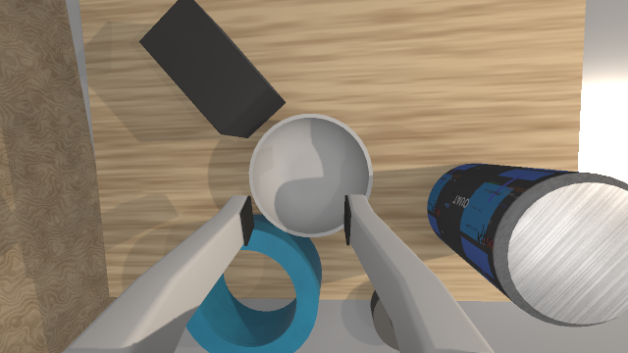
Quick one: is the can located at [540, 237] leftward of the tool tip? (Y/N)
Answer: N
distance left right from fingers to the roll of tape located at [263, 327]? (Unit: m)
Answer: 0.035 m left
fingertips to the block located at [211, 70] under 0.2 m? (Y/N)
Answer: Y
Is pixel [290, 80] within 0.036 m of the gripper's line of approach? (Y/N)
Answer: N
